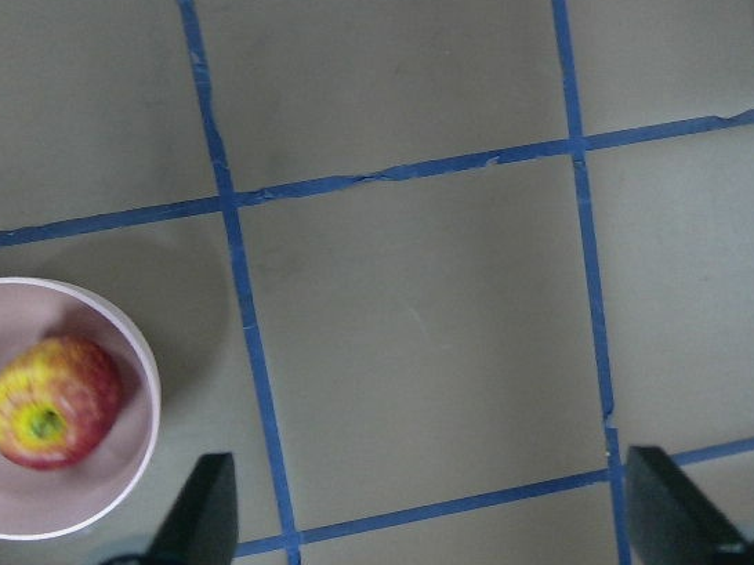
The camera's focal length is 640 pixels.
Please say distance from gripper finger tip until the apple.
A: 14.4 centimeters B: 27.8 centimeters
B
